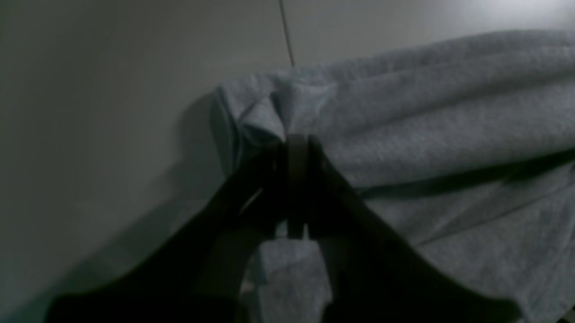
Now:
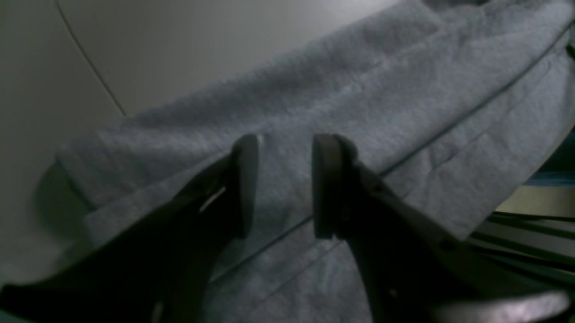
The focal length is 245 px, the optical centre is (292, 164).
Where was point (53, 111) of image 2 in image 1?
[233, 57]
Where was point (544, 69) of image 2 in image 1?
out of view
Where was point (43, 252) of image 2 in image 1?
[176, 192]
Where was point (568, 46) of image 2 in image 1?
out of view
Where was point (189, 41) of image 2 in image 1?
[383, 25]
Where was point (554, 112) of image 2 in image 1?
out of view
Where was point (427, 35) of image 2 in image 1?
out of view
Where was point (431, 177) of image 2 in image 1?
out of view
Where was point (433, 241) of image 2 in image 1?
on the gripper
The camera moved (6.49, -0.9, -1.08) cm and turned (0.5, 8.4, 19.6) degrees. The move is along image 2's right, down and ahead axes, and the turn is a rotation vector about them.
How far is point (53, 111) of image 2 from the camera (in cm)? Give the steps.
Match in image 1: (233, 57)
Lens distortion: small
Corrected for the turn = (233, 57) rotated by (-0.5, -8.4, -19.6) degrees = (160, 87)
Shift in x = 160 − 53 = 107 px
Pixels from centre = 160 − 292 = -132 px
Depth = (focal length × move right − pixels from centre × move ahead) / shift = (245 × 6.49 − (-132) × (-1.08)) / 107 = (1590.05 − 142.56) / 107 = 1447.49 / 107 = 13.5 cm
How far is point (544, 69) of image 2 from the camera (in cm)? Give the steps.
Match in image 1: out of view, so can't triangulate
Depth ≈ 22.9 cm
